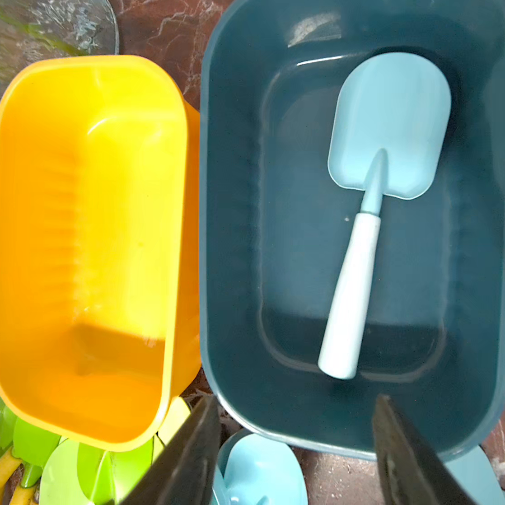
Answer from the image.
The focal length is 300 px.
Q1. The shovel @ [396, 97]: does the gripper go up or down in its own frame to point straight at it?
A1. Up

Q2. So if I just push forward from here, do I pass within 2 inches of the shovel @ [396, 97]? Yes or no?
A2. No

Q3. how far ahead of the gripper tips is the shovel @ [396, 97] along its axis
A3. Roughly 6.1 inches

